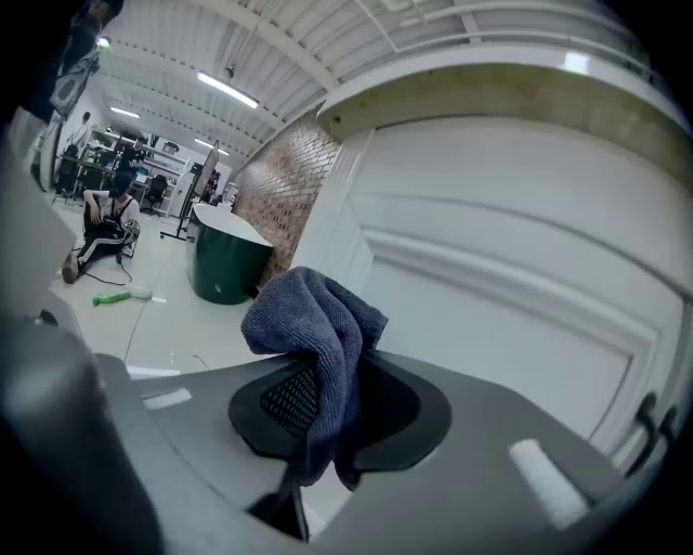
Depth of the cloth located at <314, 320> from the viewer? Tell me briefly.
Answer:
88 mm.
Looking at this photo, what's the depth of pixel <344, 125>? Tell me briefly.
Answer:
Close to 143 mm.
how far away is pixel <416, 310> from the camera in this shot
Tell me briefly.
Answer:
It's 88 mm away.
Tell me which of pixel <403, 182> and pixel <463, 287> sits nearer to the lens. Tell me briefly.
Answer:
Pixel <463, 287>, it seems.
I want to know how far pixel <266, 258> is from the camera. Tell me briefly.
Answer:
1178 mm from the camera.
